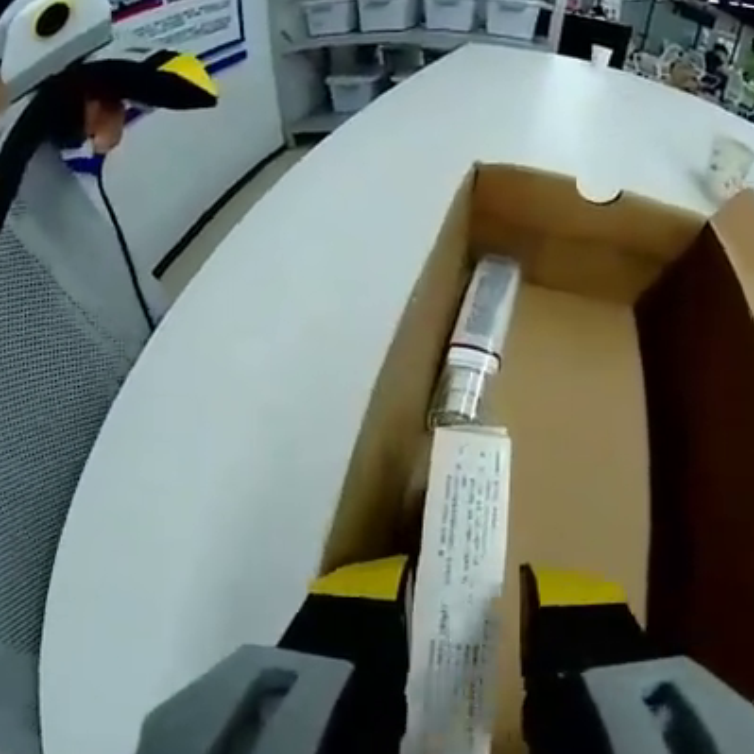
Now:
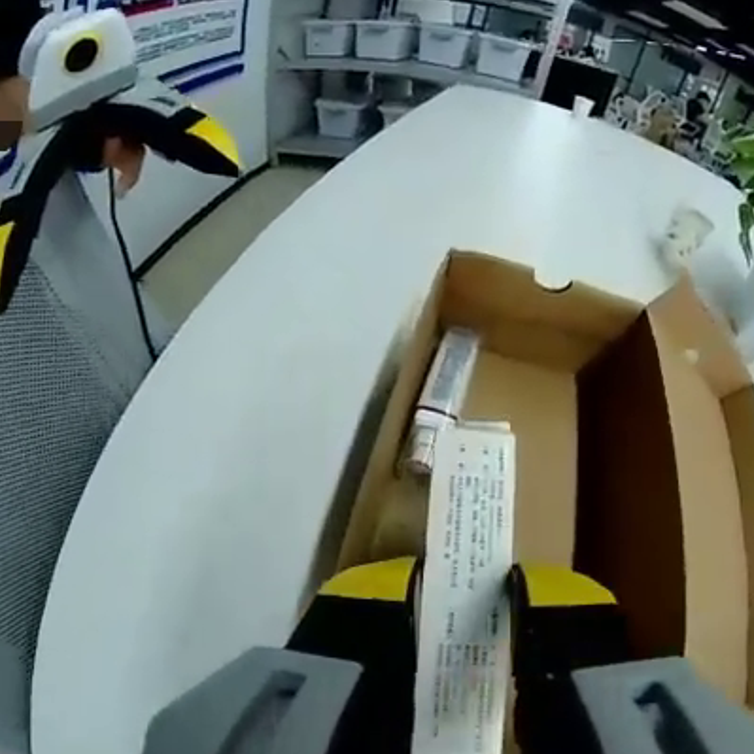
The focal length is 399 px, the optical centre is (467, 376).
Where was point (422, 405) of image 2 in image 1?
[456, 342]
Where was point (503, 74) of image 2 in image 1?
[515, 34]
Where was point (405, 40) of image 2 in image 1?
[409, 9]
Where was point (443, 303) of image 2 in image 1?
[472, 225]
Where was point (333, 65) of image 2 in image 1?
[339, 41]
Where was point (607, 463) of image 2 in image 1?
[684, 404]
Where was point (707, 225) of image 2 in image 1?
[750, 155]
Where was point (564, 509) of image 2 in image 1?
[636, 463]
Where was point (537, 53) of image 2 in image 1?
[547, 12]
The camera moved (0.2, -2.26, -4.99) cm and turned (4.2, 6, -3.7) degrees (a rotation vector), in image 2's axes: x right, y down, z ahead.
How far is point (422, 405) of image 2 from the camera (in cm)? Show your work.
Match in image 1: (456, 342)
Lens distortion: small
With the camera's turn undone = (456, 342) rotated by (-4.2, -6, 3.7) degrees = (415, 369)
Parallax in y = 369 - 405 = -36 px
Pixels from centre = 369 - 376 = -7 px
Depth = (focal length · move down - pixels from centre · move ahead) / parallax = (399 · (-2.26) - (-7) · (-4.99)) / (-36) = (-901.74 - 34.93) / (-36) = -936.67 / (-36) = 26.0 cm
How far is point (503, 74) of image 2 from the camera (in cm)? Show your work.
Match in image 1: (515, 34)
Lens distortion: too large to triangulate
Depth by eye ≈ 164.3 cm
